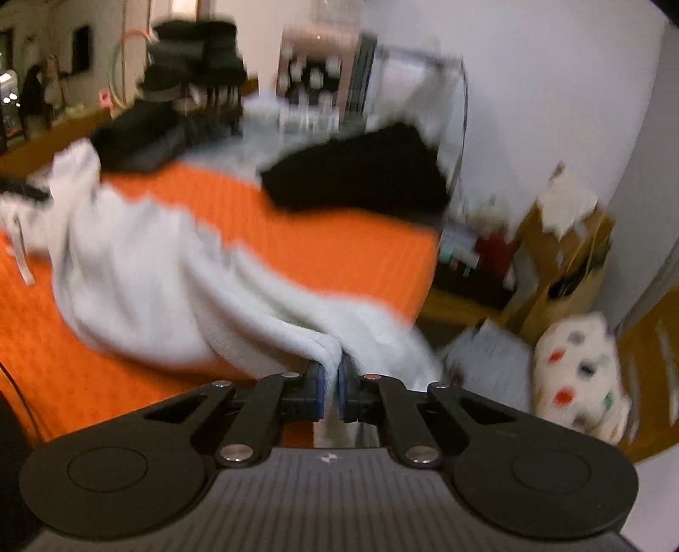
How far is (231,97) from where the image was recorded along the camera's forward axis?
71.7cm

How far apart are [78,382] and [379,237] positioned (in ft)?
1.512

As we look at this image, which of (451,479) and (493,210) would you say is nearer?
(451,479)

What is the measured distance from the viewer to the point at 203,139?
69.9 centimetres

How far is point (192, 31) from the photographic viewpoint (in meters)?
0.501

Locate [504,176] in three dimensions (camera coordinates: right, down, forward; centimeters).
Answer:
(67.5, -43.8, 106.6)

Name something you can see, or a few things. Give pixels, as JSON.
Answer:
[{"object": "white sweatpants", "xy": [170, 272]}]

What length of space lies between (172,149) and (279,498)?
29.40 inches

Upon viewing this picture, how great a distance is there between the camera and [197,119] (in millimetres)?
654

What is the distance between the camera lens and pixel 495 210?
1.077 meters

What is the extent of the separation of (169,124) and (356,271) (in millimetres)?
588

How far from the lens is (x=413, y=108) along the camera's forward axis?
0.738m

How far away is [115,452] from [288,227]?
45.5 cm

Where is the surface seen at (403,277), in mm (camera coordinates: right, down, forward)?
(100, -15, 440)

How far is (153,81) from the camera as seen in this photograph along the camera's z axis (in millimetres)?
597

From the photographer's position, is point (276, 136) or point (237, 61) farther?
point (276, 136)

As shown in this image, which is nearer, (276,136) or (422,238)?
(422,238)

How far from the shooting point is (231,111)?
0.735 meters
